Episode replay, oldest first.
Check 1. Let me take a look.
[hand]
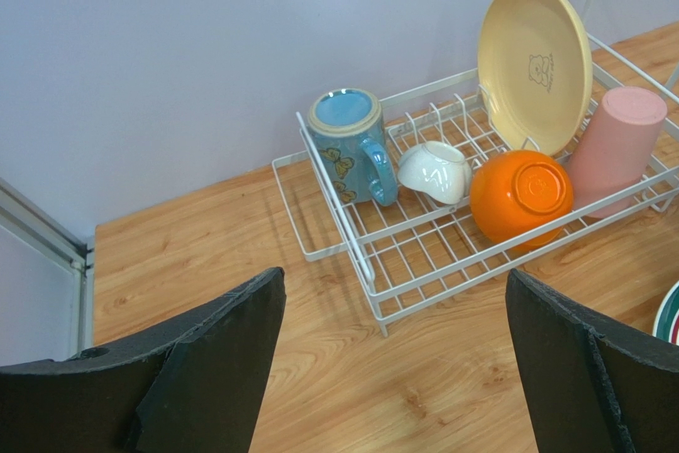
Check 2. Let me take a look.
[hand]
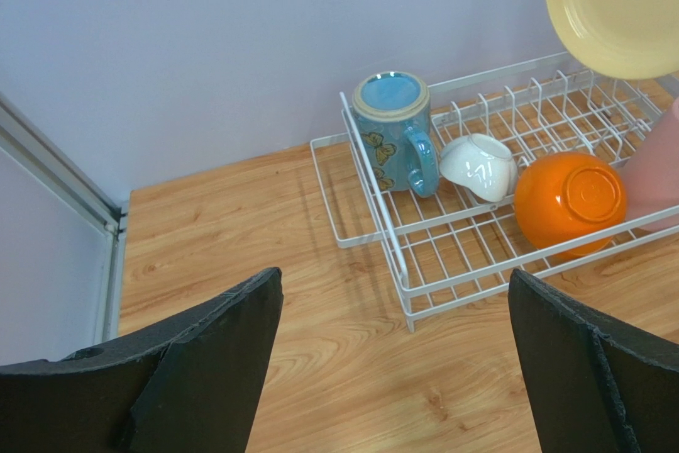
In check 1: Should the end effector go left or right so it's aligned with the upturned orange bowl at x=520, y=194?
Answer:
Right, no doubt.
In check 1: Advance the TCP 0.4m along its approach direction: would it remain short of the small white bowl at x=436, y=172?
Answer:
no
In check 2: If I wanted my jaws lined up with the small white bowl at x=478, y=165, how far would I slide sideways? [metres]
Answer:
0.086m right.
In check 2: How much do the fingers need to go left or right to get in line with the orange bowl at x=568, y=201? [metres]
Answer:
Looks like 0.163m right.
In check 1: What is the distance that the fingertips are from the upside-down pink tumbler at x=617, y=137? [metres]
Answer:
Distance is 0.352m.
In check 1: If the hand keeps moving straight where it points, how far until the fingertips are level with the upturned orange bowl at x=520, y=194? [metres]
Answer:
Something like 0.215m.
